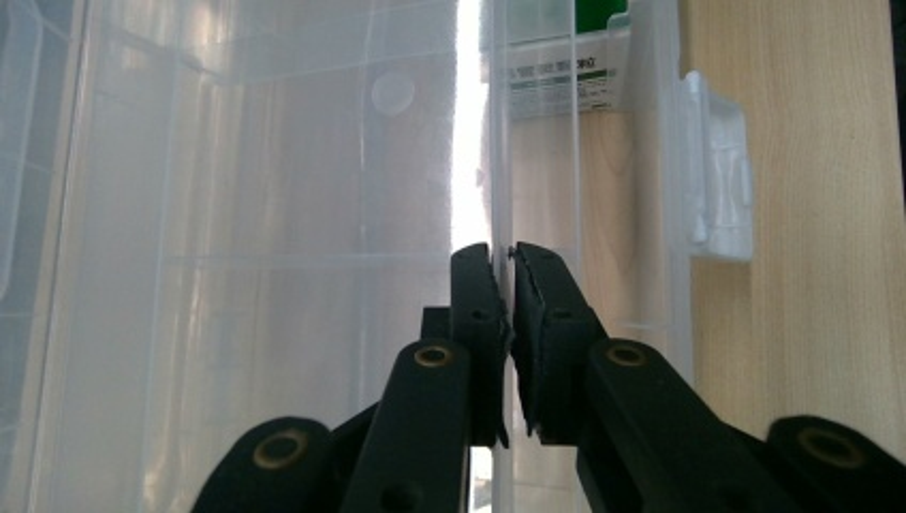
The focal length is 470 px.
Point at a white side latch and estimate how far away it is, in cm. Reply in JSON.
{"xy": [712, 208], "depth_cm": 16.2}
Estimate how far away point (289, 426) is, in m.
0.061
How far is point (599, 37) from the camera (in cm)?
20.1
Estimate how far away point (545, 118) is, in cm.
27.9
